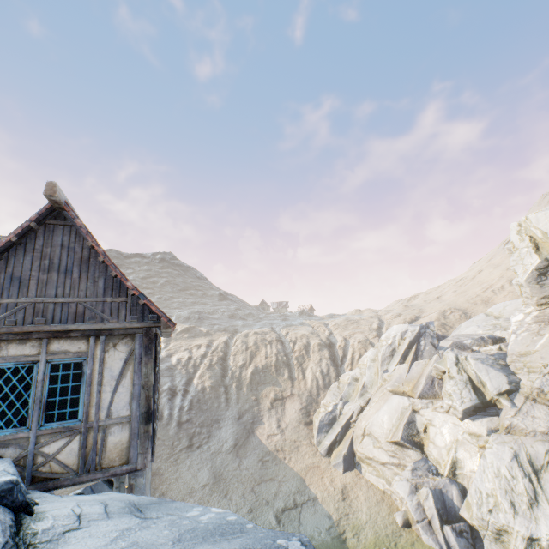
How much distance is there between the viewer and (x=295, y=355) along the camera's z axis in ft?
135

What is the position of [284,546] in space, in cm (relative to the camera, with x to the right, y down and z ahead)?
(11, 313, 316)

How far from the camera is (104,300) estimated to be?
20.6 ft

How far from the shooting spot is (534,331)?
21484 mm

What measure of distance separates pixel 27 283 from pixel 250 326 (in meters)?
55.7

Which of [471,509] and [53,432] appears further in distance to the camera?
[471,509]

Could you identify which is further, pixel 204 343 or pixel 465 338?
pixel 204 343

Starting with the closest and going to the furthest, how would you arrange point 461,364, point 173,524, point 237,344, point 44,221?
point 173,524, point 44,221, point 461,364, point 237,344

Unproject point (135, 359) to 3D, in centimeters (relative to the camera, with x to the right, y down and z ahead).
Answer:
(-322, 197, 634)

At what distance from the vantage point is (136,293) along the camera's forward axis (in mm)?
6297

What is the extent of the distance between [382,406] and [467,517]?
9.71 m

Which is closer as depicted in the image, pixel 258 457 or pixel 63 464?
pixel 63 464

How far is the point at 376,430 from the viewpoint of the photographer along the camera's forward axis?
2327 cm

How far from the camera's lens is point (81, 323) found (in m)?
6.00

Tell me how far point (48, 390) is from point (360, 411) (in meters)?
27.1

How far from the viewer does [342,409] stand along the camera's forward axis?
28.1 metres

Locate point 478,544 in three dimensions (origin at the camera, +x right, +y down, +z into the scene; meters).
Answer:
(10.76, 14.25, 14.50)

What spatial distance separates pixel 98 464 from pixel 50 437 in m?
1.09

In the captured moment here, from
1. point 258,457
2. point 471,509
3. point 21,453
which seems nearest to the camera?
point 21,453

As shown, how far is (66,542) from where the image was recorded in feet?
11.8

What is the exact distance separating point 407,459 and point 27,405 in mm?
23323

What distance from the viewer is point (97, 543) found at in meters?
3.51

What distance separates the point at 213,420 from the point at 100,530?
28136 mm
